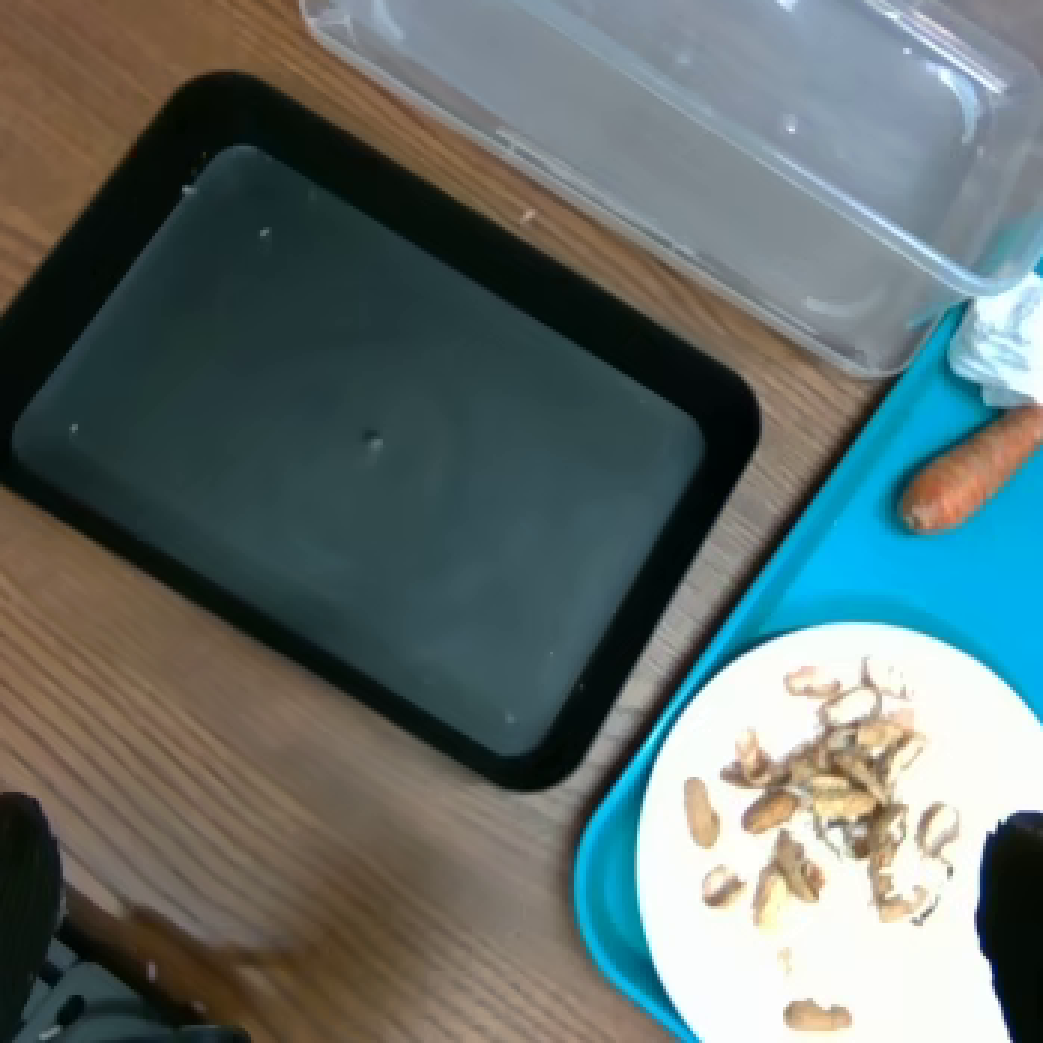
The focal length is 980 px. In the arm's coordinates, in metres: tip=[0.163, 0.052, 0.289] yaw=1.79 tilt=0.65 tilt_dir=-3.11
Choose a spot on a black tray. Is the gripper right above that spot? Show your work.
Black tray: pixel (297, 384)
Going straight down, the gripper lands at: (408, 727)
Error right in the image ~ -0.049 m
Error up in the image ~ 0.137 m
Image right, in the arm's axes = (cos(yaw), sin(yaw)) = (cos(1.79), sin(1.79)) = (-0.217, 0.976)
Image up, in the arm's axes = (-sin(yaw), cos(yaw)) = (-0.976, -0.217)
Move = error right * image right + error up * image up = -0.049 * (-0.217, 0.976) + 0.137 * (-0.976, -0.217) = (-0.123, -0.078) m
New position = tip + move = (0.163, 0.052) + (-0.123, -0.078) = (0.040, -0.026) m
Length of the move = sqrt((-0.123)**2 + (-0.078)**2) = 0.146 m
Lined up (within 0.02 m)? 0.146 >= 0.02, so no
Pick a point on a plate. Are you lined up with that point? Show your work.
Plate: pixel (910, 972)
Going straight down, the gripper lands at: (408, 727)
Error right in the image ~ 0.201 m
Error up in the image ~ -0.094 m
Image right, in the arm's axes = (cos(yaw), sin(yaw)) = (cos(1.79), sin(1.79)) = (-0.217, 0.976)
Image up, in the arm's axes = (-sin(yaw), cos(yaw)) = (-0.976, -0.217)
Move = error right * image right + error up * image up = 0.201 * (-0.217, 0.976) + (-0.094) * (-0.976, -0.217) = (0.048, 0.217) m
New position = tip + move = (0.163, 0.052) + (0.048, 0.217) = (0.211, 0.269) m
Length of the move = sqrt(0.048**2 + 0.217**2) = 0.222 m
Lined up (within 0.02 m)? 0.222 >= 0.02, so no
